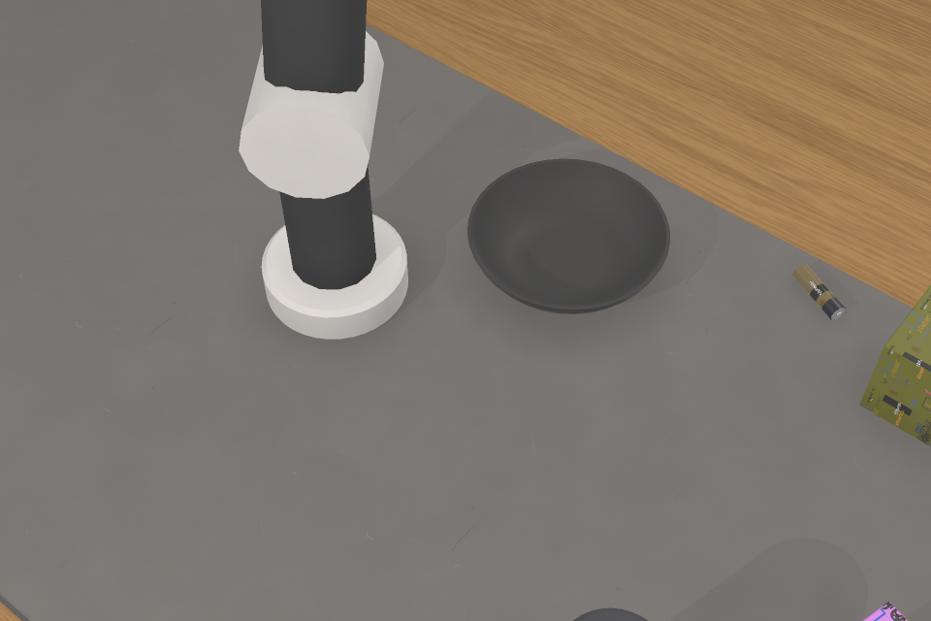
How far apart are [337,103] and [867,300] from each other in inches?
18.10

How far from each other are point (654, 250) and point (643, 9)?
4.821 ft

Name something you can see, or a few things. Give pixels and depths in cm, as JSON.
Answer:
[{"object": "battery", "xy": [818, 292], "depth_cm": 99.2}]

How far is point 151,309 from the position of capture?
3.288ft

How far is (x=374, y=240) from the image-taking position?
0.970 m

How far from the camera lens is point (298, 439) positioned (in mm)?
926

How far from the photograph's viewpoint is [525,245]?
1.036 m

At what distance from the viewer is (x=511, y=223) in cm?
104.1

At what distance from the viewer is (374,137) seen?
1.122 meters

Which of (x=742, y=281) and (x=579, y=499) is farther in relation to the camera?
(x=742, y=281)

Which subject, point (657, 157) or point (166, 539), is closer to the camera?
point (166, 539)

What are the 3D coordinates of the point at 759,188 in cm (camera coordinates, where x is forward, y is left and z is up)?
(207.9, -48.2, 19.9)

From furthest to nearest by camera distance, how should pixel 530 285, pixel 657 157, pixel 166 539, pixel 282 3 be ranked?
pixel 657 157
pixel 530 285
pixel 166 539
pixel 282 3

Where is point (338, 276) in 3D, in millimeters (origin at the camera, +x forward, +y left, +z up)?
(956, 95, 26)

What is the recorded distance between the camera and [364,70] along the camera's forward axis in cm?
85.1

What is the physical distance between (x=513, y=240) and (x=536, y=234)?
0.021 metres

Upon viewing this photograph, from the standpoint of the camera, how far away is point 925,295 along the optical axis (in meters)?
0.910

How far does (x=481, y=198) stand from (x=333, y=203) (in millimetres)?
164
